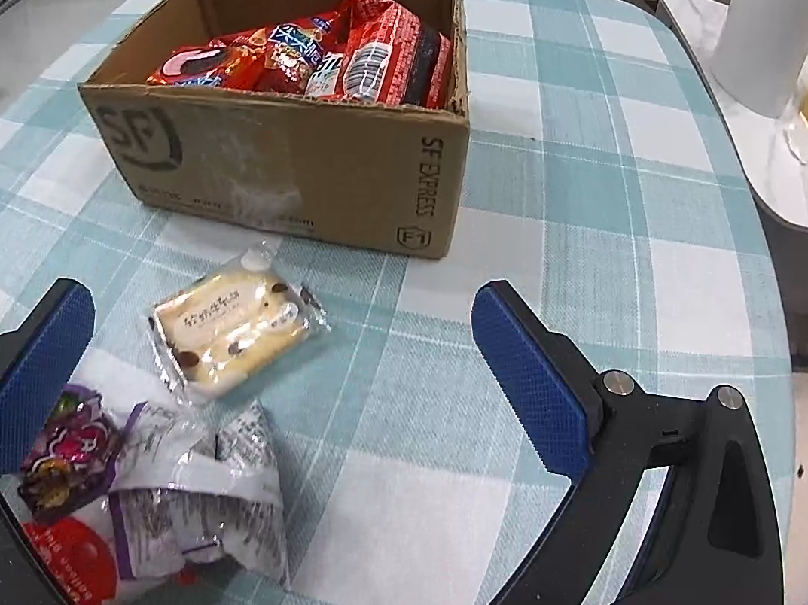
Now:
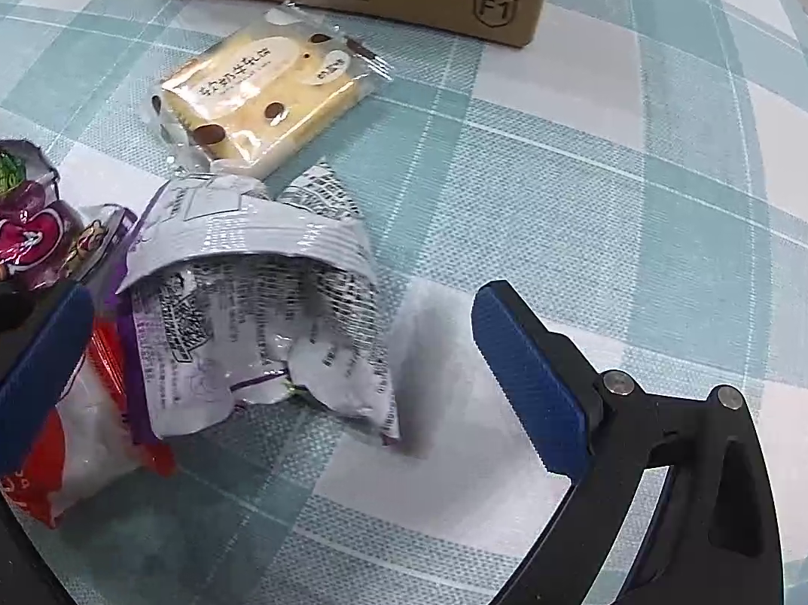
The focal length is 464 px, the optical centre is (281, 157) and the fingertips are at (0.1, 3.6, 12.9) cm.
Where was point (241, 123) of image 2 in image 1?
[213, 351]
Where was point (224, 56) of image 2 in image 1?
[203, 292]
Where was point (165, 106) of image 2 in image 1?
[157, 327]
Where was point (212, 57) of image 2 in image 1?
[194, 291]
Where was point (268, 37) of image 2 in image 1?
[239, 281]
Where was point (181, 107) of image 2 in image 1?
[169, 330]
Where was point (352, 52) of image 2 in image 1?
[301, 302]
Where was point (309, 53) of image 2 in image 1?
[268, 302]
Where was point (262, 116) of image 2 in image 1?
[228, 350]
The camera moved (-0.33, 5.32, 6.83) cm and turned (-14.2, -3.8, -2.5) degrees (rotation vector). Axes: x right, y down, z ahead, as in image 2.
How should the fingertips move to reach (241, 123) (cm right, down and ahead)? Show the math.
Match in image 1: (213, 351)
Lens distortion: too large to triangulate
Depth ~ 17.9 cm
Right of the camera = (x - centre x) * depth / focal length = (241 - 281) * 17.9 / 464 = -1.5 cm
Down from the camera = (y - centre y) * depth / focal length = (123 - 157) * 17.9 / 464 = -1.3 cm
Offset = (right, down, depth) - fingertips = (-1.5, -1.3, 17.9) - (0.1, 3.6, 12.9) = (-1.6, -4.9, 5.0) cm
Between the fingers? no
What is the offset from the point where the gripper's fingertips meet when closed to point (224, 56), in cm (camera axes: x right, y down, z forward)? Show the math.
Match in image 1: (203, 292)
Lens distortion: too large to triangulate
Depth ~ 19.9 cm
Right of the camera ~ -2.5 cm
Down from the camera ~ -4.5 cm
Offset = (right, down, depth) - fingertips = (-2.5, -4.5, 19.9) - (0.1, 3.6, 12.9) = (-2.6, -8.1, 7.0) cm
Between the fingers? no
